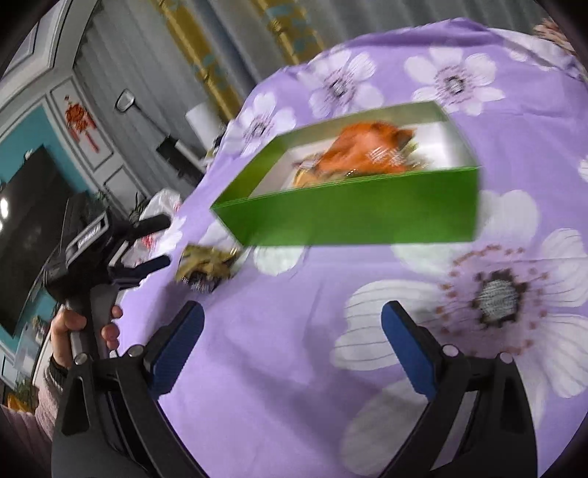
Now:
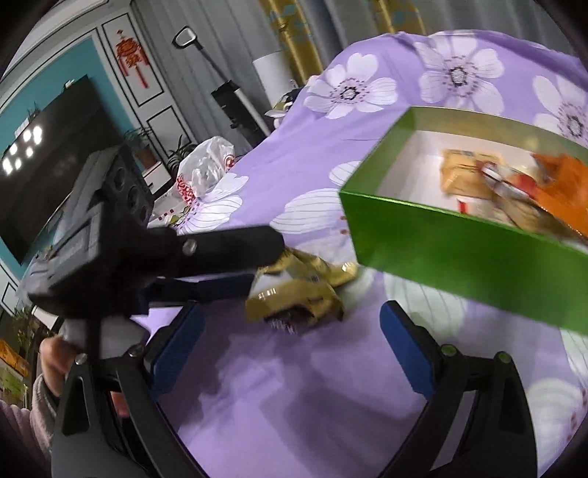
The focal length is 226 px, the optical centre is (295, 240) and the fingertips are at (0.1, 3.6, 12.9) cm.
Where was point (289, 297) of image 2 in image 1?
[192, 265]
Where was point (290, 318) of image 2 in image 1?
[200, 281]
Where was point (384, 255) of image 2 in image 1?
[257, 236]
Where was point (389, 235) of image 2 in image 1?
[256, 223]
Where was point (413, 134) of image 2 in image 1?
[283, 154]
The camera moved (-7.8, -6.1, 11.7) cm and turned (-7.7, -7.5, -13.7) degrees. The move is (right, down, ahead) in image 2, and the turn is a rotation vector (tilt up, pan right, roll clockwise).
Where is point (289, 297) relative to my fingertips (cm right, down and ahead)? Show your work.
Match in image 1: (192, 265)
Lens distortion: small
With the camera's turn undone = (192, 265) rotated by (7.7, 7.5, 13.7) degrees = (226, 214)
Disparity in y = 214 − 297 = -83 px
Pixels from centre = 214 − 240 = -26 px
Depth = (focal length × move down − pixels from centre × move ahead) / disparity = (226 × (-6.1) − (-26) × 11.7) / (-83) = (-1378.6 − (-304.2)) / (-83) = -1074.4 / (-83) = 12.9 cm
Right of the camera = (x − centre x) × depth / focal length = (289 − 295) × 12.9 / 226 = -0.3 cm
Down from the camera = (y − centre y) × depth / focal length = (297 − 240) × 12.9 / 226 = 3.3 cm
Offset = (right, down, depth) − fingertips = (-0.3, 3.3, 12.9) − (0.1, 3.6, 12.9) = (-0.4, -0.3, 0.0) cm
Between the fingers? yes
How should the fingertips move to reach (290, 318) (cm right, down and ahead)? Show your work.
Match in image 1: (200, 281)
Lens distortion: small
With the camera's turn undone = (200, 281) rotated by (7.7, 7.5, 13.7) degrees = (231, 230)
Disparity in y = 230 − 318 = -88 px
Pixels from centre = 230 − 240 = -10 px
Depth = (focal length × move down − pixels from centre × move ahead) / disparity = (226 × (-6.1) − (-10) × 11.7) / (-88) = (-1378.6 − (-117)) / (-88) = -1261.6 / (-88) = 14.3 cm
Right of the camera ≈ -0.4 cm
Down from the camera ≈ 5.2 cm
Offset = (right, down, depth) − fingertips = (-0.4, 5.2, 14.3) − (0.1, 3.6, 12.9) = (-0.5, 1.6, 1.4) cm
Between the fingers? no
